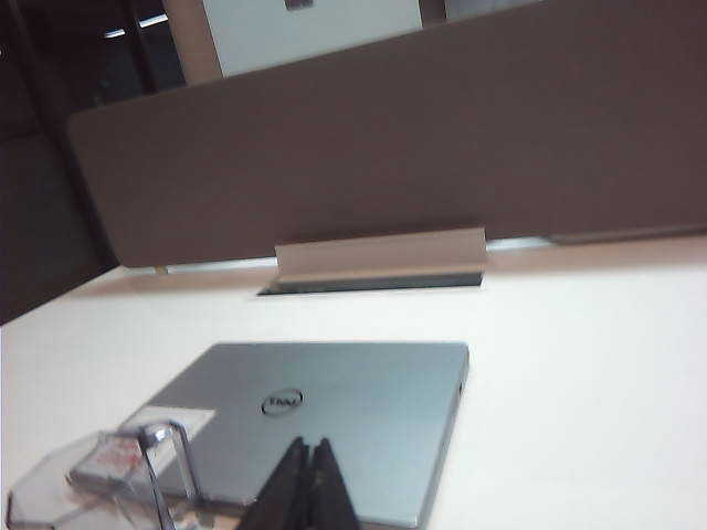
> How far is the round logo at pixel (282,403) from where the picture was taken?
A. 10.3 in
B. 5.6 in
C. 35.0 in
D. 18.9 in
D
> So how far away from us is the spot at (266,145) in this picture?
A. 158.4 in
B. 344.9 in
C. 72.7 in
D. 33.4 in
D
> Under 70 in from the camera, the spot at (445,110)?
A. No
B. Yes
B
